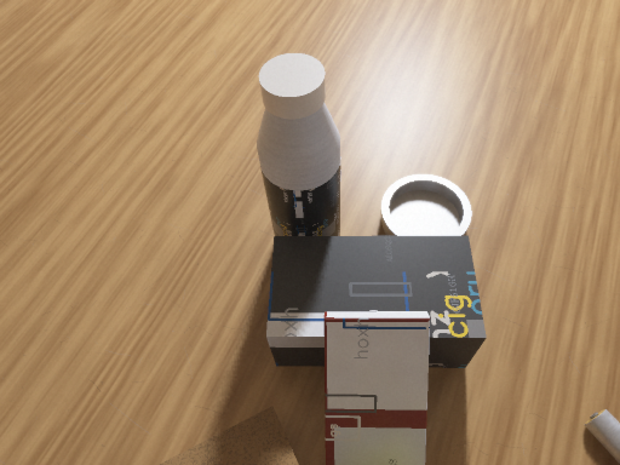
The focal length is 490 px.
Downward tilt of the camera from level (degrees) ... 57
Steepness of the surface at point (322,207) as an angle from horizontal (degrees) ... 90
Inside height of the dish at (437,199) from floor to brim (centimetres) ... 1.1
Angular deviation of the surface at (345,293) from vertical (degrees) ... 90
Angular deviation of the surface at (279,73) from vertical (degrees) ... 90
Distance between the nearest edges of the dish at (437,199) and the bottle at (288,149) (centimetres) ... 2.9
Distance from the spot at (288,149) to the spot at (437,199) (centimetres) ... 15.1
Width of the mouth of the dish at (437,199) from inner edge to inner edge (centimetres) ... 5.0
